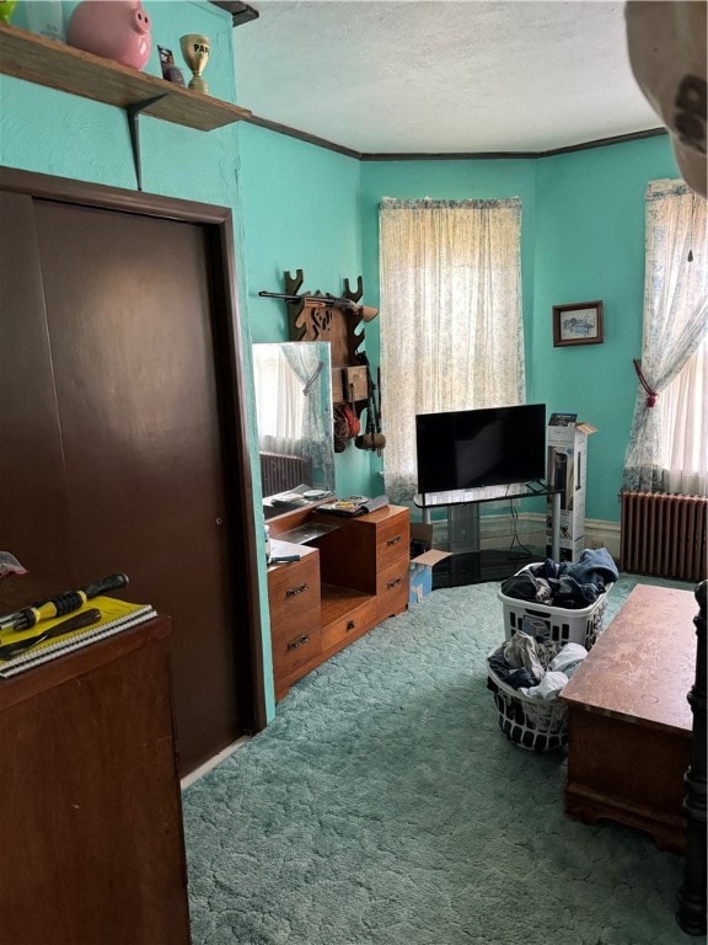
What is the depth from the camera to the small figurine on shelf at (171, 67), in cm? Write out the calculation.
Edges: (158, 45), (184, 86)
Actual span across the view ≈ 14.0 cm
Span in pixels = √((184 − 158)² + (86 − 45)²) = 49 px
Focal length ≈ 680 px
Distance = focal length × actual span ÷ span in pixels = 680 × 14.0 ÷ 49 = 194.3 cm
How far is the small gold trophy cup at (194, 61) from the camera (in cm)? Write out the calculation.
Edges: (195, 34), (195, 91)
Actual span across the view ≈ 16.3 cm
Span in pixels = 91 − 34 = 57 px
Distance = focal length × actual span ÷ span in pixels = 680 × 16.3 ÷ 57 = 194.5 cm
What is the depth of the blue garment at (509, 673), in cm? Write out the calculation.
Edges: (488, 657), (537, 685)
Actual span across the view ≈ 19.9 cm
Span in pixels = √((537 − 488)² + (685 − 657)²) = 56 px
Distance = focal length × actual span ÷ span in pixels = 680 × 19.9 ÷ 56 = 241.6 cm
